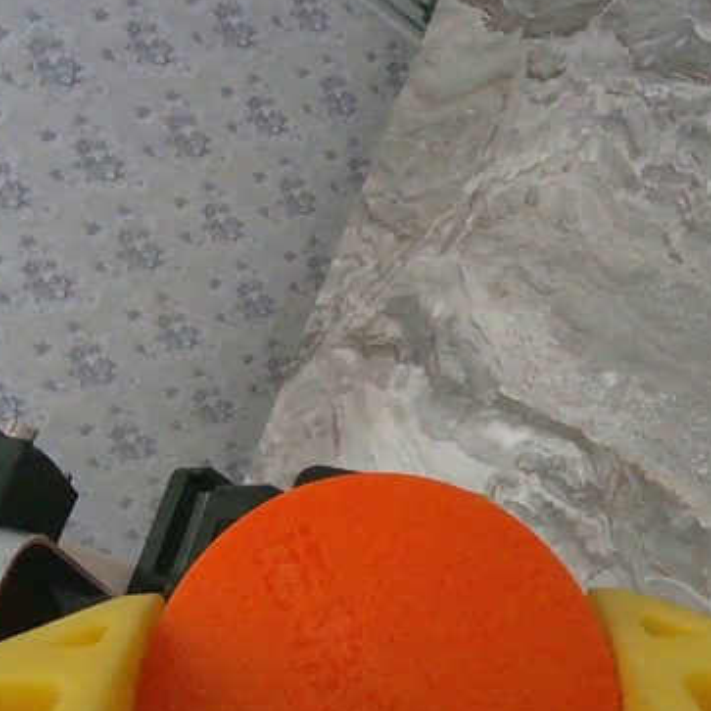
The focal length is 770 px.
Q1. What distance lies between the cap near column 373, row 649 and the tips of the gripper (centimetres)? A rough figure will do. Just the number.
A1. 2

